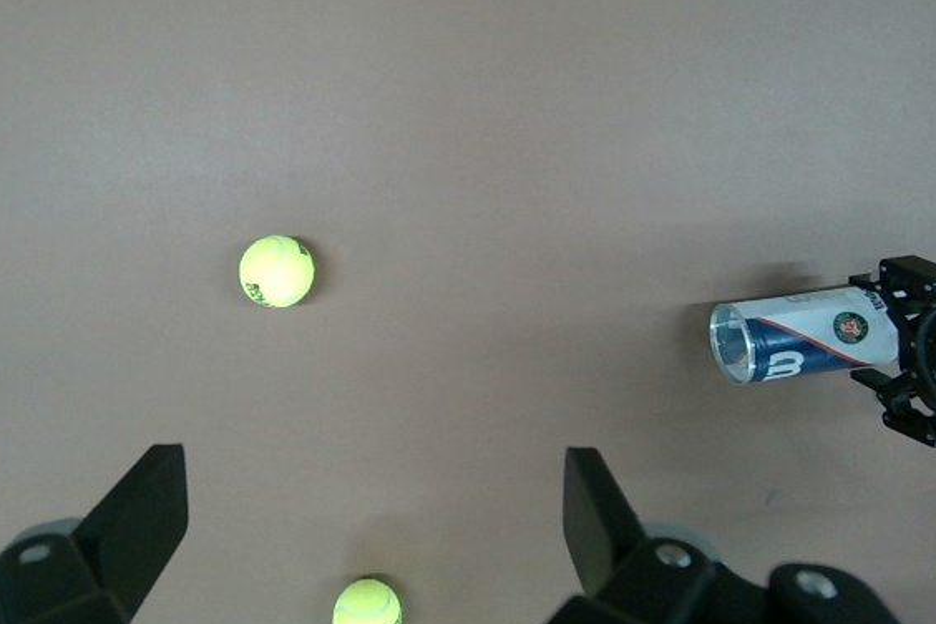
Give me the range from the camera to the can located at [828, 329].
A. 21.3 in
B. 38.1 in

A

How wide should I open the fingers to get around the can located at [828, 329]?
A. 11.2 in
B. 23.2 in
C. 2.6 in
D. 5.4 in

C

